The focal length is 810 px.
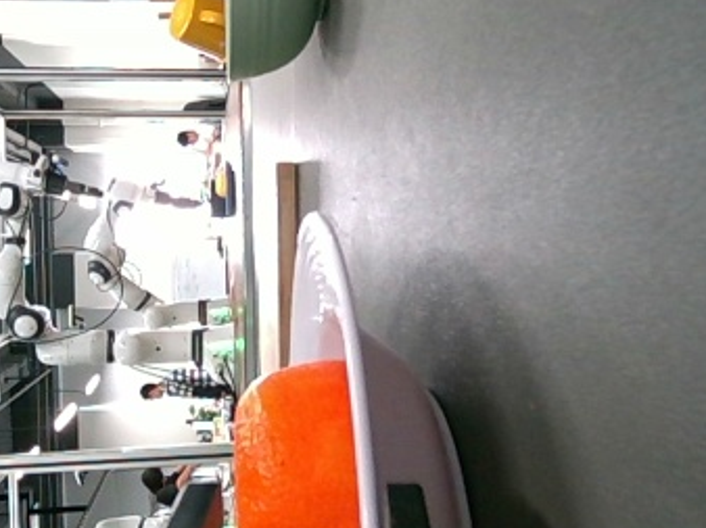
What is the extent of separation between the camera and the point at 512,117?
0.591 ft

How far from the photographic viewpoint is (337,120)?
427mm

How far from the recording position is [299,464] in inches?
7.89

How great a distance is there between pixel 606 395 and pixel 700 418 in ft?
0.089

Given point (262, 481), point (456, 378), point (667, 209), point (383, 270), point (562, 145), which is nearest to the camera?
point (667, 209)

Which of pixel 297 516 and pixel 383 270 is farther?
pixel 383 270

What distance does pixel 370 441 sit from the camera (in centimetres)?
17.5

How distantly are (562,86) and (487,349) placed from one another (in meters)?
0.071

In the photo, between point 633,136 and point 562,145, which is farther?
point 562,145

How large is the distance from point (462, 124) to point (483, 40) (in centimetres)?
2.5

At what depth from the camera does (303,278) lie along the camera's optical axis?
1.037 ft

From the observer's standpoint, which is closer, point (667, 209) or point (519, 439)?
point (667, 209)

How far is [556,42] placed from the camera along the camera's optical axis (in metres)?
0.157

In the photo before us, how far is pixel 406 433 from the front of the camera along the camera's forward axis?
0.636 ft

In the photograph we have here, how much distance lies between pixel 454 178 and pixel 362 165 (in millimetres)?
139

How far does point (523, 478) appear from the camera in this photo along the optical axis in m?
0.178

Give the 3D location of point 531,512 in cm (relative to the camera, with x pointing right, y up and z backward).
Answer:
(3.8, -5.3, -17.4)

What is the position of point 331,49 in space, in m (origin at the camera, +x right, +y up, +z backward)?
(-0.012, 0.120, -0.451)

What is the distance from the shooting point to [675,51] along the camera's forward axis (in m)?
0.117

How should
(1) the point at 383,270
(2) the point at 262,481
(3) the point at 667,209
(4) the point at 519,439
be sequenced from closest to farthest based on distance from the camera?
(3) the point at 667,209 < (4) the point at 519,439 < (2) the point at 262,481 < (1) the point at 383,270

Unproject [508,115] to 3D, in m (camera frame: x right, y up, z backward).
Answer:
(0.035, 0.034, -0.183)

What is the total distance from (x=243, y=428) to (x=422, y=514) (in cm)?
8.7
